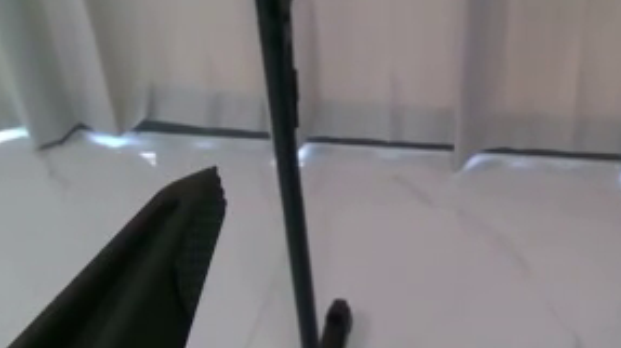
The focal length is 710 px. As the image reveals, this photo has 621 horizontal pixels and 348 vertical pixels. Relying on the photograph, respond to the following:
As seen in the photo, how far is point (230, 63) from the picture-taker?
160.8 cm

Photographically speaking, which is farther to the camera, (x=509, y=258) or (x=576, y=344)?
(x=509, y=258)

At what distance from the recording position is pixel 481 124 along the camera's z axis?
1500 mm

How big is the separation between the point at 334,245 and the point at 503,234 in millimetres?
324

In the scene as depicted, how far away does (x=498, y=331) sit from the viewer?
43.01 inches

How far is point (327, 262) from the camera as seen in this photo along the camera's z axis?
1.279m

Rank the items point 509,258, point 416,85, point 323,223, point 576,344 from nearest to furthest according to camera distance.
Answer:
point 576,344 → point 509,258 → point 323,223 → point 416,85

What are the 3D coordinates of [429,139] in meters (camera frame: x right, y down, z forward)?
(0.277, -0.080, 1.586)

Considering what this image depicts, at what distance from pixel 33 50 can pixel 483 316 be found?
1.123 meters

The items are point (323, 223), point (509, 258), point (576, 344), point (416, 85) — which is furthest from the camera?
point (416, 85)

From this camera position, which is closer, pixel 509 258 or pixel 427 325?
pixel 427 325

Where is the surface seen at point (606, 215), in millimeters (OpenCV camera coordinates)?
(599, 81, 1334)

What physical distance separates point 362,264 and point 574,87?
2.037 feet

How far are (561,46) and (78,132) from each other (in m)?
1.110

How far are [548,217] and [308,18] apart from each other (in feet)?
2.108

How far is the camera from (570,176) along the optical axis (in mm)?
1468

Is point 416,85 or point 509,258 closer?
point 509,258

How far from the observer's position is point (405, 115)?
1580 millimetres

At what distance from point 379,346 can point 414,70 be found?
669mm

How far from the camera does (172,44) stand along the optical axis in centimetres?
162.0

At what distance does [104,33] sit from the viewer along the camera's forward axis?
1594 millimetres

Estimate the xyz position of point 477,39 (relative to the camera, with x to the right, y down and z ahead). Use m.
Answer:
(0.340, -0.272, 1.394)

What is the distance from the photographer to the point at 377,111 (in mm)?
1593
